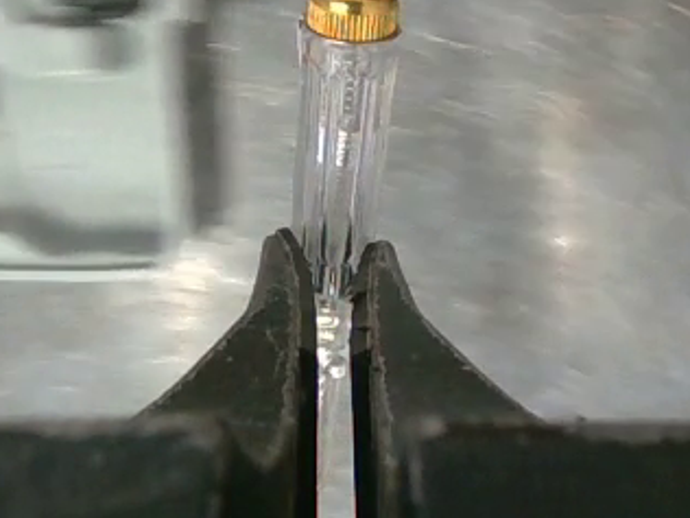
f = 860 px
Does the gap between the lens and the spot at (180,75) exceed 20in?
No
Which one is less deep in the scene, the spot at (221,18) or the spot at (191,403)?
The spot at (191,403)
Give the depth of the spot at (22,287) relative to the camera. Answer in inches. No need to be exact.
12in
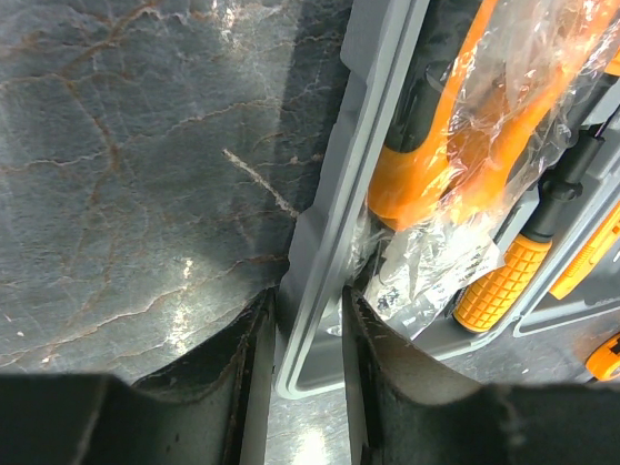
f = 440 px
Does the gap between the lens and the spot at (110,213) exceed 7in?
No
Which one is less deep in the scene, the spot at (409,307) or the spot at (227,102)?
The spot at (227,102)
Give the depth of the spot at (122,205) relative to the camera. Answer in inches. No need to be exact.
4in
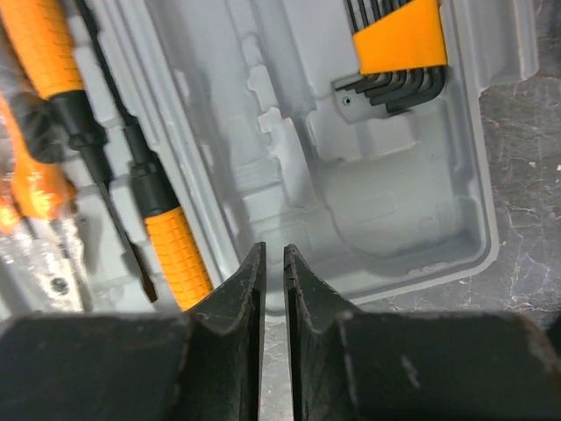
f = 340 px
Does the gap between the lens and the spot at (480,103) exceed 10in?
No
Which one is less deep in the scene, the spot at (60,32) or the spot at (558,186)?
The spot at (60,32)
Give the depth of the spot at (143,189) relative to the camera. Answer in inches. No need to be exact.
6in
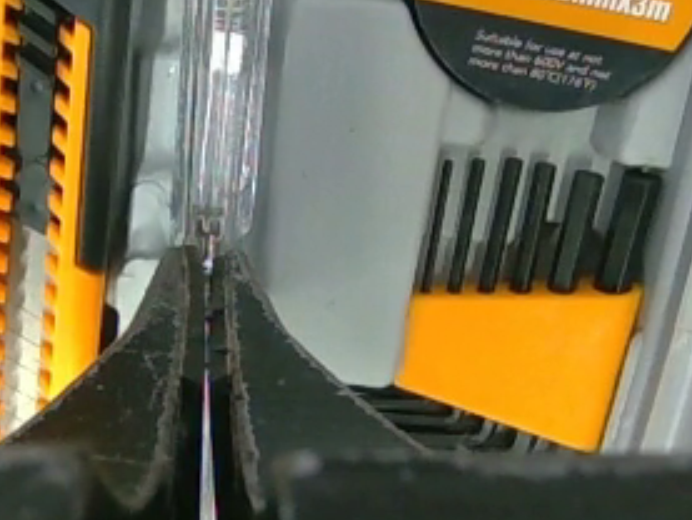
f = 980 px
Does the gap between the lens and the spot at (373,156) exceed 3in?
Yes
Give the depth of the spot at (520,6) relative to the camera. Answer in inches. No need to be exact.
5in
